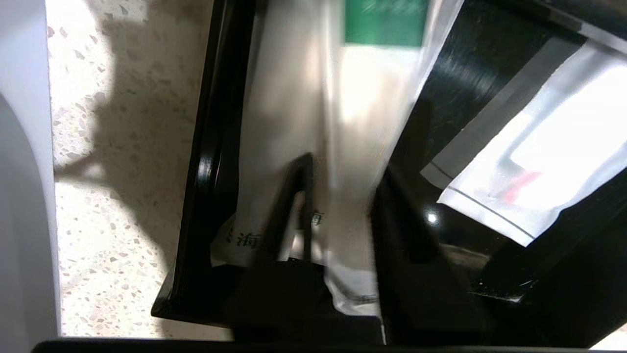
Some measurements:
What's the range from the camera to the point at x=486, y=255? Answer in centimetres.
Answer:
About 17.6 centimetres.
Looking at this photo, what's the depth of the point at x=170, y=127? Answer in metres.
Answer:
About 0.139 metres.
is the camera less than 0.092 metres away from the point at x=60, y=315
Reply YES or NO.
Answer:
NO.
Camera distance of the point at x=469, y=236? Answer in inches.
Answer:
About 6.7 inches.
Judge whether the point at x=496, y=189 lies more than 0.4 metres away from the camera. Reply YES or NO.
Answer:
NO.
